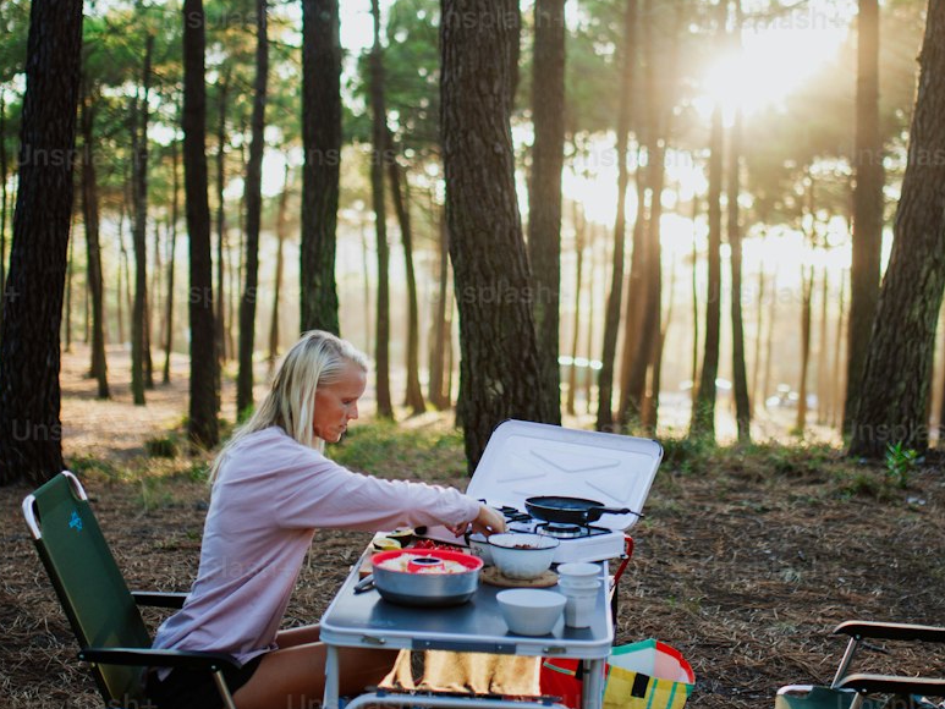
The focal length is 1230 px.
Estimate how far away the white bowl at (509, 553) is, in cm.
288.7
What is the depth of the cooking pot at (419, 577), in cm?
267.6
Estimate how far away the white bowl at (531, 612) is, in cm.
254.1
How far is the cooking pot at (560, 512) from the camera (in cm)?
332.0
